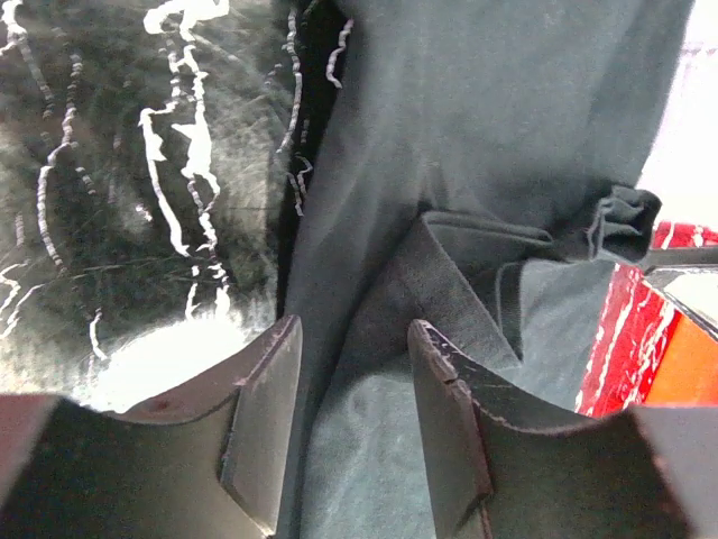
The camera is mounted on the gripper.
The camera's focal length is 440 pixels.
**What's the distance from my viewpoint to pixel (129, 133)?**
12 cm.

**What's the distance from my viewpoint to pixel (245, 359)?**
10 cm.

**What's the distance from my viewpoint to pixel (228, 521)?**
8 cm.

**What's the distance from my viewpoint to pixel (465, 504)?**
8 cm.

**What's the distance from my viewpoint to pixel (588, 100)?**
22 cm.

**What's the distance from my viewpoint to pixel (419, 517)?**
22 cm.

